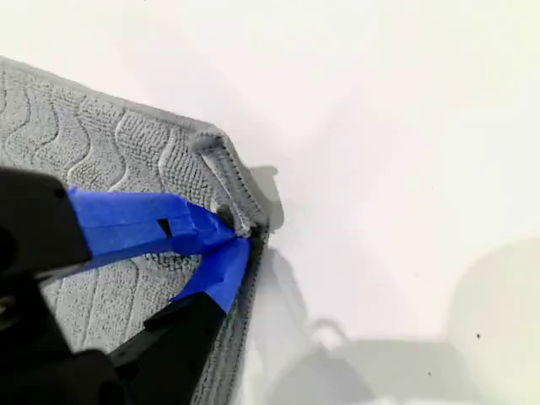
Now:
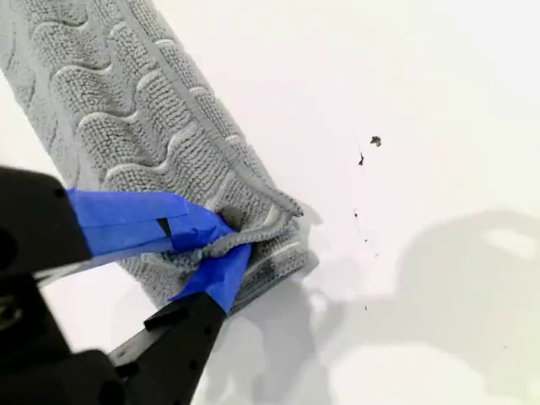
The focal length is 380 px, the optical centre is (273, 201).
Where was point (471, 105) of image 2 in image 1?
out of view
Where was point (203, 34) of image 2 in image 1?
out of view
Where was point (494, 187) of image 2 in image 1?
out of view
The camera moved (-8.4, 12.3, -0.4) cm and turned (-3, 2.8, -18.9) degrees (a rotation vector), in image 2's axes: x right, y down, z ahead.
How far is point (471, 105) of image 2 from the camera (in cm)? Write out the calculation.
Match in image 1: out of view, so can't triangulate
Depth by eye ≈ 12.0 cm
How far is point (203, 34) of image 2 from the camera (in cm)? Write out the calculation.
Match in image 1: out of view, so can't triangulate
Depth by eye ≈ 15.4 cm
